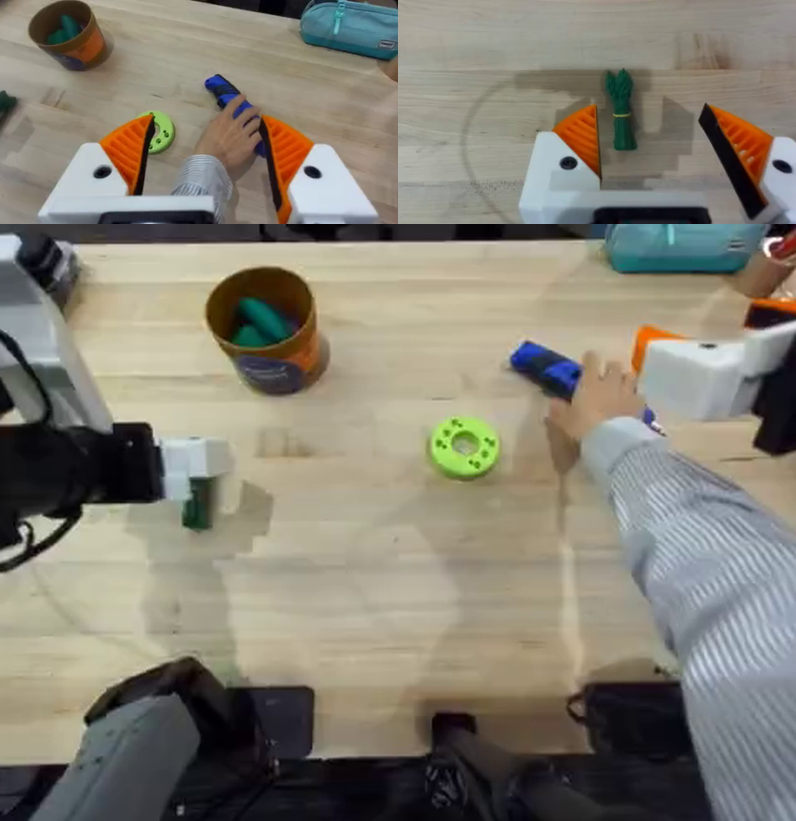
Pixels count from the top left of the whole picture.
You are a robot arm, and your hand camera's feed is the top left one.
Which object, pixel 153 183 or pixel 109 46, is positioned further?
pixel 109 46

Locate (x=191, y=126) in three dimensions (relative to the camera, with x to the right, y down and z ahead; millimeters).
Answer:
(-23, 41, 504)

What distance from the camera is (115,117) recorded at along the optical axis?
52.1cm

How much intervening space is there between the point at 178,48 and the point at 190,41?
0.116 feet

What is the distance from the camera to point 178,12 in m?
0.590

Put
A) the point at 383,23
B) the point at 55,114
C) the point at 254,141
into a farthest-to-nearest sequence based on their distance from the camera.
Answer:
the point at 55,114, the point at 383,23, the point at 254,141

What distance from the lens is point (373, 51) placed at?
0.506 metres

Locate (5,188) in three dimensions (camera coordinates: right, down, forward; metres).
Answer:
(-0.426, 0.172, 0.493)

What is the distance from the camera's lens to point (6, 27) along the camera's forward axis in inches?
24.00

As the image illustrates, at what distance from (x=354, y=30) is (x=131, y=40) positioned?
513 millimetres

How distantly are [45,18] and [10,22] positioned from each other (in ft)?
0.674

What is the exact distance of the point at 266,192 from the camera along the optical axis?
1.499ft

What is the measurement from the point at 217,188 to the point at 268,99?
27.1cm

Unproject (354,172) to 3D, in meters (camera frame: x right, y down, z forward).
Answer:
(0.308, 0.129, 0.457)

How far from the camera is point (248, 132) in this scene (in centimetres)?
39.2

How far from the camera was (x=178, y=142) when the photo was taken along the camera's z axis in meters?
0.496

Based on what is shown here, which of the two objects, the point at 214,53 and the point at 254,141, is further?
the point at 214,53

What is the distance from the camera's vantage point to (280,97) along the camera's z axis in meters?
0.510

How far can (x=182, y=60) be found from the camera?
55.1 cm

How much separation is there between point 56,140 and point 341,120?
630 millimetres

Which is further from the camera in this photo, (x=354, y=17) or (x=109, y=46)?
(x=109, y=46)

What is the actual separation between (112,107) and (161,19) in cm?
25.7

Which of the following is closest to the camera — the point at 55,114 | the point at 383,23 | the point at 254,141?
the point at 254,141
